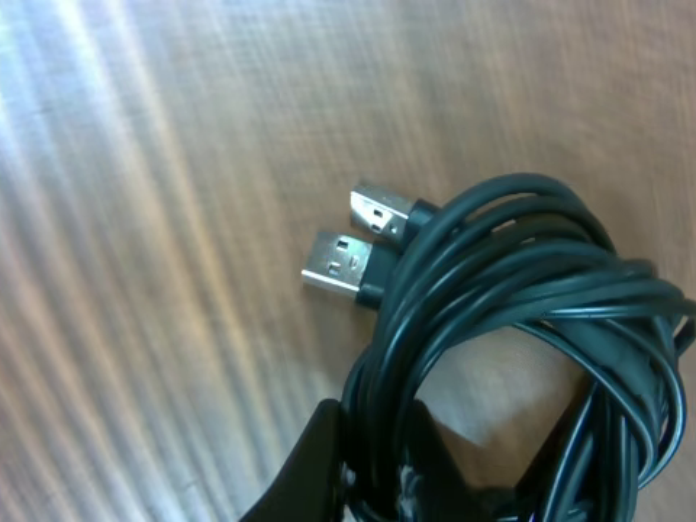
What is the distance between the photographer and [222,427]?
116 millimetres

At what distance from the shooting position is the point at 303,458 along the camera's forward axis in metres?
0.069

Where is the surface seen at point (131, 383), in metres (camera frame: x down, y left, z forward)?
(0.029, 0.050, 0.112)

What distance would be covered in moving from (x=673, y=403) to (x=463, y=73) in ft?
0.284

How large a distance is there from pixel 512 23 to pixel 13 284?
0.398ft

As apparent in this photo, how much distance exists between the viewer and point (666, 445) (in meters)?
0.103

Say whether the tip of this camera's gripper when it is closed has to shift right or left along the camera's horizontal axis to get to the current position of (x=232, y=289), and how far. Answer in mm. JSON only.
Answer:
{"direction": "left", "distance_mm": 30}

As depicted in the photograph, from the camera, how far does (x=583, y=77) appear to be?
0.330 ft

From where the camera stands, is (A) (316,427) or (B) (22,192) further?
(B) (22,192)

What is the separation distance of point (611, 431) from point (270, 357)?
0.260 ft

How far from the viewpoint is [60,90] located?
0.318 feet

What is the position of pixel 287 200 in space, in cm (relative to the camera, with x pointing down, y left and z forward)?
(-1.3, 1.3, 10.4)

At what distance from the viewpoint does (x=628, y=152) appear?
0.105 m

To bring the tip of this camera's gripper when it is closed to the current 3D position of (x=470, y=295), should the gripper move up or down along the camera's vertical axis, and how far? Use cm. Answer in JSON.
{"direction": "up", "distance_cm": 2.8}

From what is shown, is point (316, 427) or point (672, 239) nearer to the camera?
point (316, 427)

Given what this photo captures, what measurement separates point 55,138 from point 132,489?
0.276 ft

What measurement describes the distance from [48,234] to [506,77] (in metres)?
0.104

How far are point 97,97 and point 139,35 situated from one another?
0.015 meters

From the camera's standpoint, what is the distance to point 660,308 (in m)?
0.092

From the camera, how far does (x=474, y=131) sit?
0.335 ft

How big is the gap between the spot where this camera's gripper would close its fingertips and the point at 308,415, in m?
0.026

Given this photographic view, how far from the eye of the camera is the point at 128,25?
9.5 centimetres

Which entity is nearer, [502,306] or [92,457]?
[502,306]

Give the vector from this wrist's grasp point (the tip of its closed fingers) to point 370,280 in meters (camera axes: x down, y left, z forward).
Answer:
(-0.030, -0.001, 0.006)

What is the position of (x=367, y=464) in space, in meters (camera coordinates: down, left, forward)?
(0.039, -0.004, 0.091)
